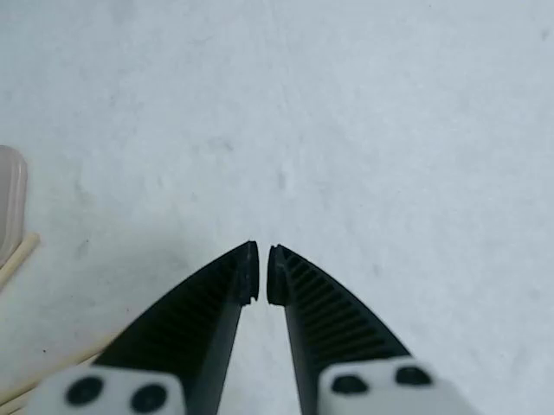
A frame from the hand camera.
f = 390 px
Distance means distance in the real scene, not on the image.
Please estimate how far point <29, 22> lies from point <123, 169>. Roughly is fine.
4 in

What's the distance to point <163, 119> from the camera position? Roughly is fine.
9 in

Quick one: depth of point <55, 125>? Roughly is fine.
9 in

